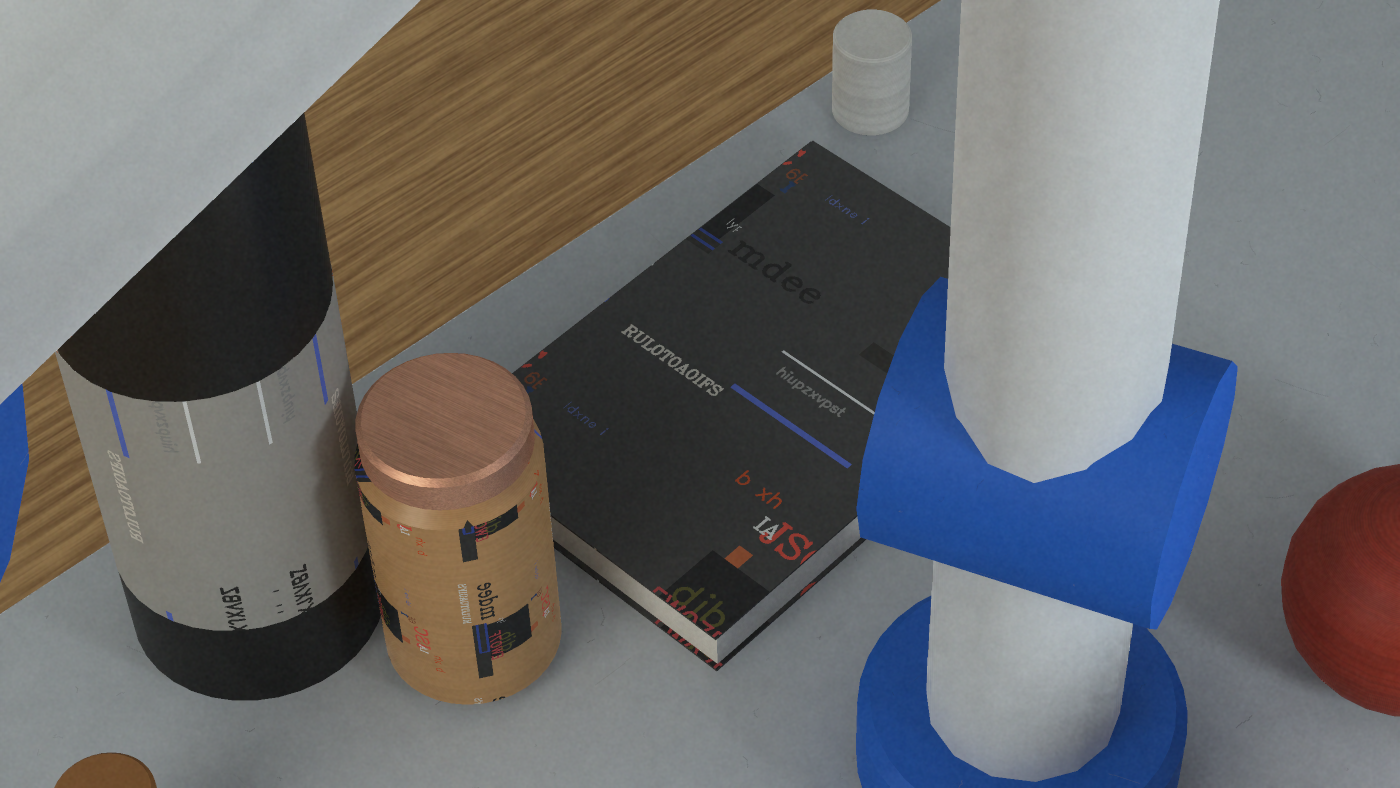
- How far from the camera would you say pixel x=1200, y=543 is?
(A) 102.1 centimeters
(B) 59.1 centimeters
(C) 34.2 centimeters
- A
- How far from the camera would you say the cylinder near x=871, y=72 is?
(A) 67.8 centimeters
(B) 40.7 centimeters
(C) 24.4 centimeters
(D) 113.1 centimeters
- D
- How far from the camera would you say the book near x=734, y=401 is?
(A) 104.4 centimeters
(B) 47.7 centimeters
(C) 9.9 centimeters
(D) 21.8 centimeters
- A
